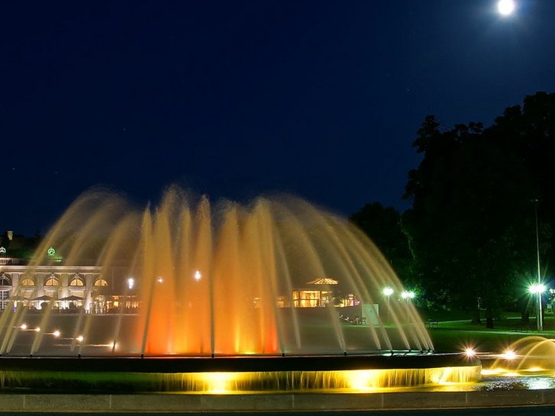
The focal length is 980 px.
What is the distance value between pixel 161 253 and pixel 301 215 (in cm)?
387

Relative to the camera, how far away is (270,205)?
25.4m

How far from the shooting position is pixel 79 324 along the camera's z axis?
6480cm

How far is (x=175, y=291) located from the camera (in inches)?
938

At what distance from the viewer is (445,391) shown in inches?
732

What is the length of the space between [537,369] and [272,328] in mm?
8649

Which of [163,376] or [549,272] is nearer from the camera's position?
[163,376]

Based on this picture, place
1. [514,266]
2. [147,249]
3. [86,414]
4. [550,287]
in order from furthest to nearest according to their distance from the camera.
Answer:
[550,287] > [514,266] > [147,249] > [86,414]

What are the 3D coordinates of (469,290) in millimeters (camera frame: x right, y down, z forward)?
(11215, 4894, 59652)

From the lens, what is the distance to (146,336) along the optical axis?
23.7 metres

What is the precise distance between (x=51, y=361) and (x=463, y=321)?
6061 centimetres

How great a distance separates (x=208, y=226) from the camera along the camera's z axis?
25.1 metres

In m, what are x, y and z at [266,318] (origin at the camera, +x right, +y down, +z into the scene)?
(-0.27, 2.71, 24.10)

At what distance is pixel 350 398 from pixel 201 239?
835cm

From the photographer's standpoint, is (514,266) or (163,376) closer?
(163,376)

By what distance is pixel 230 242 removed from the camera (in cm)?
2453

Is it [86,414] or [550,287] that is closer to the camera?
[86,414]

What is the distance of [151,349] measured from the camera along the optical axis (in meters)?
23.9

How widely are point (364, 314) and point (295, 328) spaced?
1843 inches

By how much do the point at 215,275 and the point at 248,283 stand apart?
39.3 inches

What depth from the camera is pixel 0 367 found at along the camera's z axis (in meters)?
19.8

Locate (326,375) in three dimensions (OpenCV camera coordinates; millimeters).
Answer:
(961, 3338, 19772)

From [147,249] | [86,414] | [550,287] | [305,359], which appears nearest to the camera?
[86,414]
